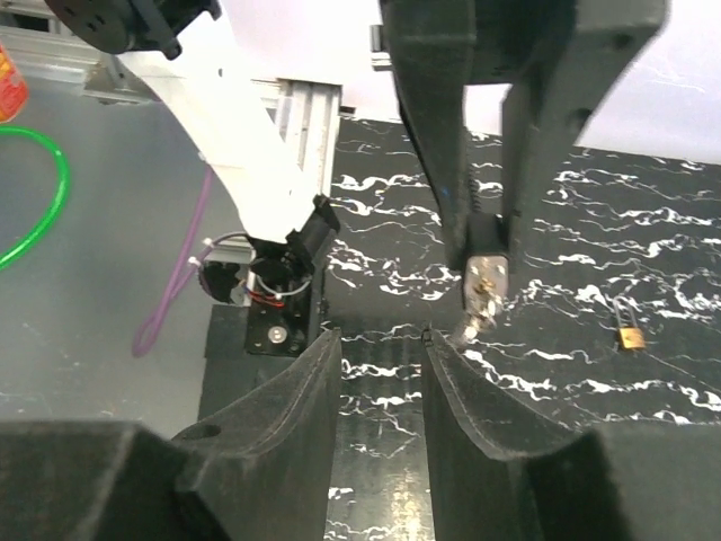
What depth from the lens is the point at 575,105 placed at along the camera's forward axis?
142mm

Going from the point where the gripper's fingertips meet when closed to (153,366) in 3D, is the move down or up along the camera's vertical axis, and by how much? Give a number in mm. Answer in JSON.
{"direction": "down", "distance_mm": 84}

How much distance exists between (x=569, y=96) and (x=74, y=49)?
797 mm

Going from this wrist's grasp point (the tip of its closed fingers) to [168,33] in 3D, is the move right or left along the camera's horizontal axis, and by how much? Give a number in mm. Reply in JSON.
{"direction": "left", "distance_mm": 122}

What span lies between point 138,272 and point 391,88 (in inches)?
17.14

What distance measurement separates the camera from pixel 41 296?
22.09 inches

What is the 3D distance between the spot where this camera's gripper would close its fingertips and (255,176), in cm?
29.2

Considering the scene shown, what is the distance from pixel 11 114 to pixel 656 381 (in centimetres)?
89.2

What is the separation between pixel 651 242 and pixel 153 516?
79.0 cm

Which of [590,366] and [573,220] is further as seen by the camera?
[573,220]

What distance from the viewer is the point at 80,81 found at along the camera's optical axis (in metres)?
0.700

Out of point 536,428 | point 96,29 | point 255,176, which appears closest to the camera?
point 536,428

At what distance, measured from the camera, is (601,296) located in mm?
638

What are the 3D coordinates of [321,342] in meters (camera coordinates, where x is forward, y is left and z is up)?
(0.129, 0.010, -0.019)

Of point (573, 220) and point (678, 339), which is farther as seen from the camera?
point (573, 220)

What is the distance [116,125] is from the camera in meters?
0.674

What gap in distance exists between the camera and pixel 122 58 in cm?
32.3

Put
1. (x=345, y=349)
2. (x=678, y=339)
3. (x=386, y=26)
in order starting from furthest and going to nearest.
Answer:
(x=678, y=339)
(x=345, y=349)
(x=386, y=26)

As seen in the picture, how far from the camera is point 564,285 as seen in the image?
0.640 metres

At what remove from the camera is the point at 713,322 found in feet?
2.100

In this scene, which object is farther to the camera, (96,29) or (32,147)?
(32,147)

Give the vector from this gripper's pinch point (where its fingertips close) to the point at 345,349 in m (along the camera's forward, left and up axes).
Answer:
(0.422, 0.023, -0.072)

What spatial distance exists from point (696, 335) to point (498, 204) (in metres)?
0.319

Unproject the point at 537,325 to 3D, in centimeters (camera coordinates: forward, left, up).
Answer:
(61.1, -22.7, -7.0)

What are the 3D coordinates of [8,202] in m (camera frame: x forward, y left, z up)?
(0.604, 0.421, 0.082)

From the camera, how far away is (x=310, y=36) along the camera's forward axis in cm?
66.9

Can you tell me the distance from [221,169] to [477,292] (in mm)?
285
